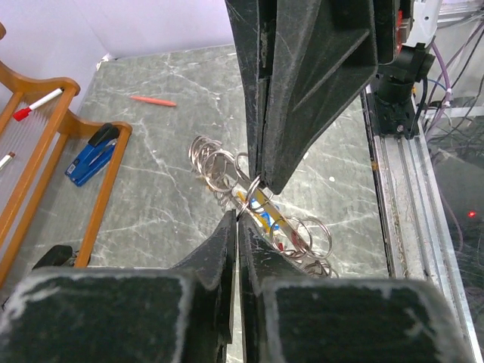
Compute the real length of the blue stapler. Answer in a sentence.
The length of the blue stapler is about 14.8 cm.
